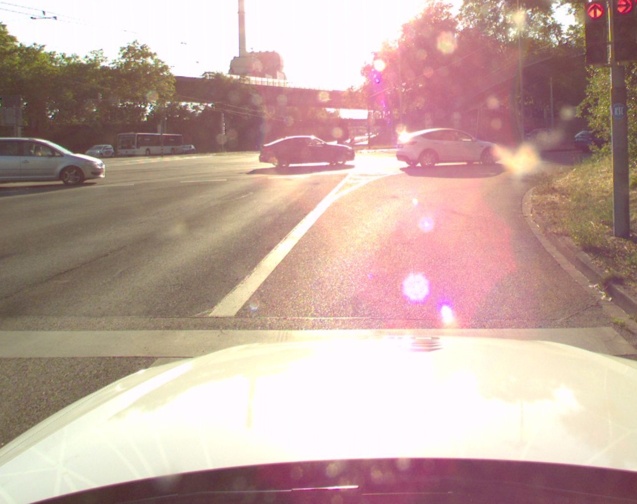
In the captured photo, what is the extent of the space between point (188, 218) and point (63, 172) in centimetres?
1068

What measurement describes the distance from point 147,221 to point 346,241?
4.44 metres

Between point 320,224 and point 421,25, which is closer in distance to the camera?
point 320,224

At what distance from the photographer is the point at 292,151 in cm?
2465

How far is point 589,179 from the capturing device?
39.1ft

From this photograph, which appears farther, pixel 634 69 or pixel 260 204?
pixel 260 204

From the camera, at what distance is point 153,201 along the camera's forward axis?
13.5 m

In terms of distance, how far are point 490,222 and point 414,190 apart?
5.22 meters

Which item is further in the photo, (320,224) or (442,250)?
(320,224)

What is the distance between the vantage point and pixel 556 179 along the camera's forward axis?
547 inches

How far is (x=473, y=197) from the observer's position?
12.2 m

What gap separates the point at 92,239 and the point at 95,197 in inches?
262

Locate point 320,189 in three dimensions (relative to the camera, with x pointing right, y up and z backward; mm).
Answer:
(127, 1724, -15089)

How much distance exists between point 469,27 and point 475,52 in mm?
3572

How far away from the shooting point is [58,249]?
8.18 metres

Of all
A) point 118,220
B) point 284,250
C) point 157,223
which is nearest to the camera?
point 284,250

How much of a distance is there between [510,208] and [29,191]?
14803mm

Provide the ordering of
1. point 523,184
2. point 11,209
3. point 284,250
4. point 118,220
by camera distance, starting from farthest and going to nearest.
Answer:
point 523,184
point 11,209
point 118,220
point 284,250

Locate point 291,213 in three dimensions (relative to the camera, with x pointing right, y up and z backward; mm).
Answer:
(-458, 751, -10659)

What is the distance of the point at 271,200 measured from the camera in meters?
13.0

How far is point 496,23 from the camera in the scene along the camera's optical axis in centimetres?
6658

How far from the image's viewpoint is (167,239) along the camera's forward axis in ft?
28.2

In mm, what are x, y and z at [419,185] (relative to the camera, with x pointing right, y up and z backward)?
(2951, 1857, -15197)
